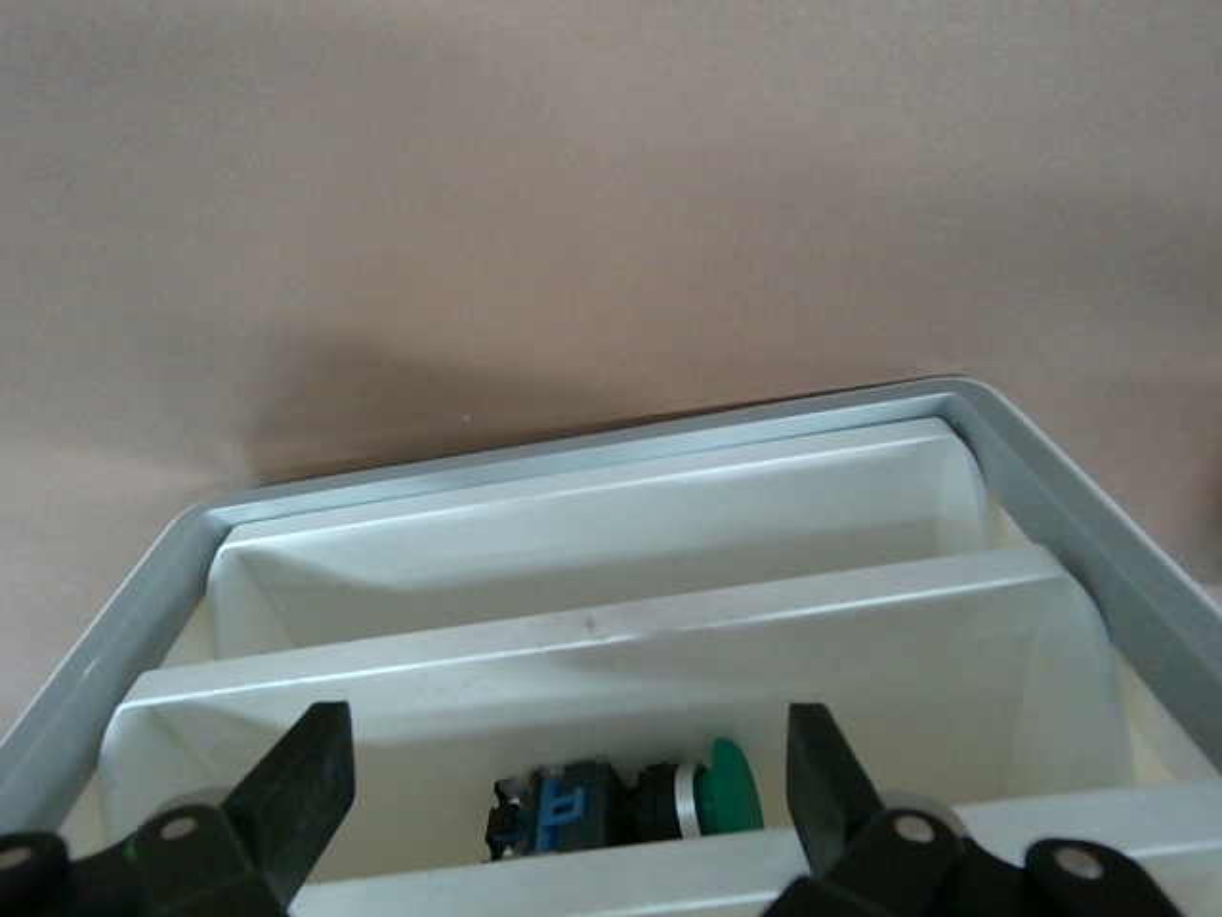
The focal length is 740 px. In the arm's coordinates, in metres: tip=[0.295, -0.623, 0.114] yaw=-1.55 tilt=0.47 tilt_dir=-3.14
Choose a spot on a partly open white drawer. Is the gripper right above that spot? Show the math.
Partly open white drawer: at (611, 650)
Where the gripper would land: (570, 746)
Error right in the image ≈ 0.009 m
Error up in the image ≈ -0.001 m
Image right, in the arm's axes = (cos(yaw), sin(yaw)) = (cos(-1.55), sin(-1.55)) = (0.021, -1.000)
Image up, in the arm's axes = (-sin(yaw), cos(yaw)) = (1.000, 0.021)
Move = error right × image right + error up × image up = 0.009 × (0.021, -1.000) + (-0.001) × (1.000, 0.021) = (-0.001, -0.009) m
Target = tip + move = (0.295, -0.623) + (-0.001, -0.009) = (0.294, -0.632) m
Distance to move = √((-0.001)² + (-0.009)²) = 0.009 m
Lined up (within 0.02 m)? 0.009 < 0.02, so yes
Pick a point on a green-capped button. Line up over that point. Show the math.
Green-capped button: at (631, 799)
Where the gripper would land: (570, 746)
Error right in the image ≈ 0.013 m
Error up in the image ≈ -0.057 m
Image right, in the arm's axes = (cos(yaw), sin(yaw)) = (cos(-1.55), sin(-1.55)) = (0.021, -1.000)
Image up, in the arm's axes = (-sin(yaw), cos(yaw)) = (1.000, 0.021)
Move = error right × image right + error up × image up = 0.013 × (0.021, -1.000) + (-0.057) × (1.000, 0.021) = (-0.057, -0.014) m
Target = tip + move = (0.295, -0.623) + (-0.057, -0.014) = (0.238, -0.637) m
Distance to move = √((-0.057)² + (-0.014)²) = 0.059 m
Lined up before moving (within 0.02 m)? 0.059 ≥ 0.02, so no
